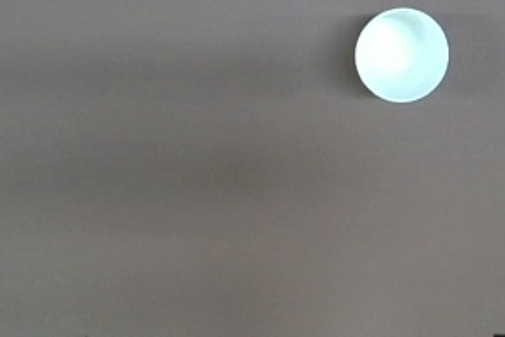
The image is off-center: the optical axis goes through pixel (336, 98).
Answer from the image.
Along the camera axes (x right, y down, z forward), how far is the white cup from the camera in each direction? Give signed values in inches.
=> (2.3, -1.8, 24.2)
